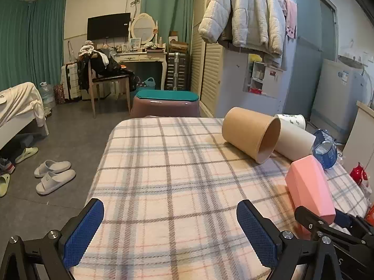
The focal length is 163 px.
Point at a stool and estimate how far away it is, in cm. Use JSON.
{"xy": [166, 103], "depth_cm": 68.7}
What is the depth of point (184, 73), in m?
2.090
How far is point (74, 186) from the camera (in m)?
0.836
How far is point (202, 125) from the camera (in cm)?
36.3
